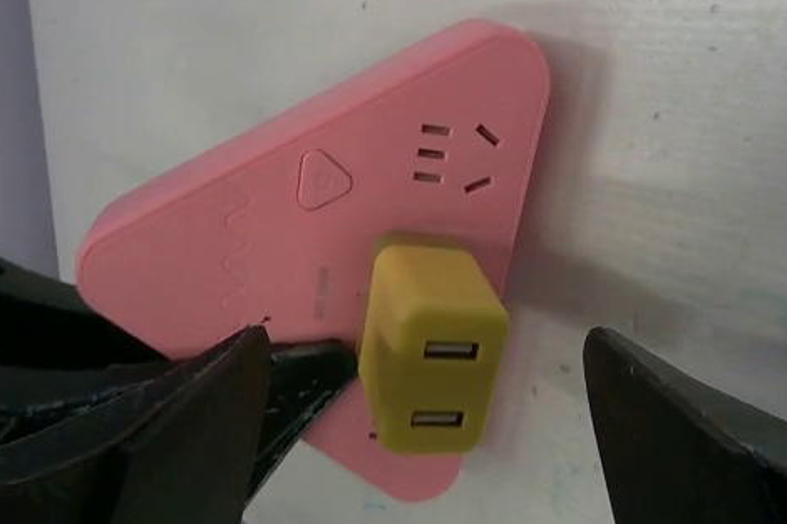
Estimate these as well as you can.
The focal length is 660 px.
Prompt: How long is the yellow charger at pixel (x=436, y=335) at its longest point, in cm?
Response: 5.3 centimetres

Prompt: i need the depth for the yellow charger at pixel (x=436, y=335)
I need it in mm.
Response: 143 millimetres

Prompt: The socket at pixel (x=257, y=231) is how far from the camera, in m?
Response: 0.168 metres

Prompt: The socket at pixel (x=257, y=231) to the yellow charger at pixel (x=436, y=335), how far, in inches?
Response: 2.3 inches

